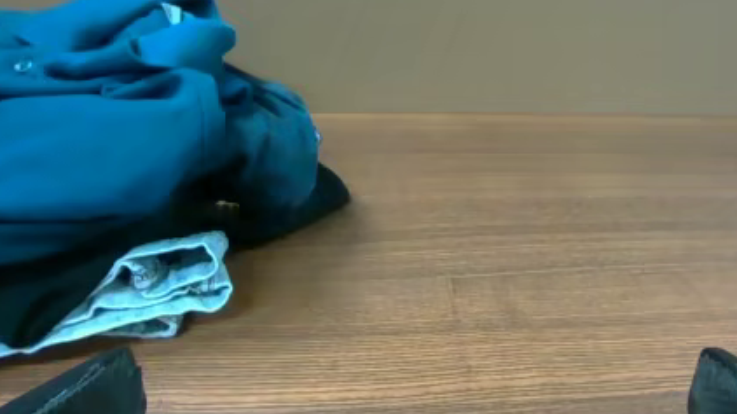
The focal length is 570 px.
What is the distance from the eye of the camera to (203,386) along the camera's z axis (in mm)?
314

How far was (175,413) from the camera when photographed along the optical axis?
11.79 inches

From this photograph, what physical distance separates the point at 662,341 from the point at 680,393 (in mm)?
39

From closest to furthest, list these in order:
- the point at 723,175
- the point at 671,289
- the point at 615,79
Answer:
the point at 671,289, the point at 723,175, the point at 615,79

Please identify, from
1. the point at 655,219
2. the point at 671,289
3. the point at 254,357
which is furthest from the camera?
the point at 655,219

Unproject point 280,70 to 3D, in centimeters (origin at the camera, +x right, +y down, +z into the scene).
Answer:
(-9.0, -14.2, 59.3)

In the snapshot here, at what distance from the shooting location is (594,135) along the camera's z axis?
58.5cm

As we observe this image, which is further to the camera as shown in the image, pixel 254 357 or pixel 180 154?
pixel 254 357

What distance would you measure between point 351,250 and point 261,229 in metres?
0.065

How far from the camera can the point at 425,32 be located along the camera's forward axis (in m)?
0.572

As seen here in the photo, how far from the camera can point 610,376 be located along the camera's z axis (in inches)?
12.43

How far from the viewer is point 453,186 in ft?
1.616

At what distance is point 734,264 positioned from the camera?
1.311ft

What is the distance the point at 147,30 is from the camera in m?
0.377

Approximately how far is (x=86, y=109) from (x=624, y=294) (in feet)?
1.123

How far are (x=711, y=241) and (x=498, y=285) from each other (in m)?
0.189

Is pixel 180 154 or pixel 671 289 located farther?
pixel 671 289

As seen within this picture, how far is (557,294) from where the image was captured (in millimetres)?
374

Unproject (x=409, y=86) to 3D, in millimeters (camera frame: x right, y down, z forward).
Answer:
(45, -130, 605)

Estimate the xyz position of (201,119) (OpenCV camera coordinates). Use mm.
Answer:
(-84, -45, 296)

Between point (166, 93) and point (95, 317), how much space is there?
126 mm

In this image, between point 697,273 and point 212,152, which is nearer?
point 212,152

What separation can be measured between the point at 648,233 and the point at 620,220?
0.024 metres
